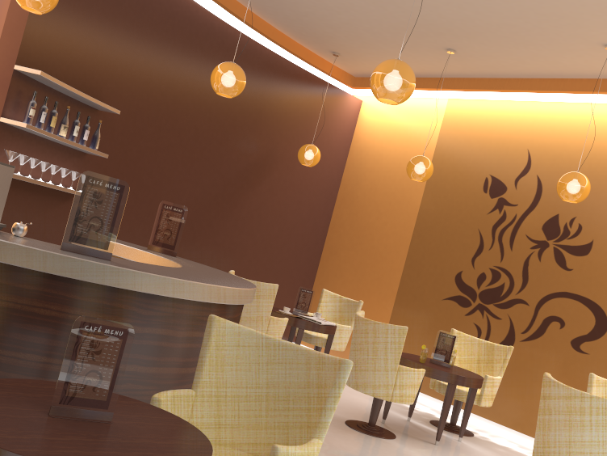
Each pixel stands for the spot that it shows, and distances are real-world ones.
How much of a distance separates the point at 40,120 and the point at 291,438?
13.8 feet

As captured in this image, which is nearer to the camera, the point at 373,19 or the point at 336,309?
the point at 373,19

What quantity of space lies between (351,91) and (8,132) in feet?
18.7

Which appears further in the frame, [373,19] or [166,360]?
[373,19]

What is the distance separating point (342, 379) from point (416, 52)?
6198 mm

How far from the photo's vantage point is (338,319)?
30.4ft

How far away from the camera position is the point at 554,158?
8.31 m

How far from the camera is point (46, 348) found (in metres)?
3.36

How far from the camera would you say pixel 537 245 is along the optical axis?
8228 mm

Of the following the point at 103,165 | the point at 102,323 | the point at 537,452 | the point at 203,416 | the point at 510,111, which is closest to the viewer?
the point at 102,323

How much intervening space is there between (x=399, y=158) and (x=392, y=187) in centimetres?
41

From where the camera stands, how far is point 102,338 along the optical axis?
235 centimetres

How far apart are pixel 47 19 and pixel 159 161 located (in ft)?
7.40

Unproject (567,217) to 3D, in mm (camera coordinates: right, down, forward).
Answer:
(2955, -112, 8044)

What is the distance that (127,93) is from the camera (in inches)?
293

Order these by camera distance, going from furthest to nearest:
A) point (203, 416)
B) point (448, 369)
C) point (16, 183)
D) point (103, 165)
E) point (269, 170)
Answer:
1. point (269, 170)
2. point (103, 165)
3. point (448, 369)
4. point (16, 183)
5. point (203, 416)

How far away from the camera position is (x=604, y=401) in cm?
470

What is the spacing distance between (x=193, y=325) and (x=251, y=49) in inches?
226

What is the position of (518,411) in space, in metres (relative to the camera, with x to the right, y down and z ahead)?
(2.40, 2.05, 7.95)

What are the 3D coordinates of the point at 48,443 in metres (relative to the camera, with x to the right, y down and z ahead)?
(-0.73, 0.62, 2.04)

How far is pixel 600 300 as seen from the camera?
7596 mm

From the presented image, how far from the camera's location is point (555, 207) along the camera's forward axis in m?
8.17

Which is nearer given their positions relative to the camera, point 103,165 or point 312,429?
point 312,429
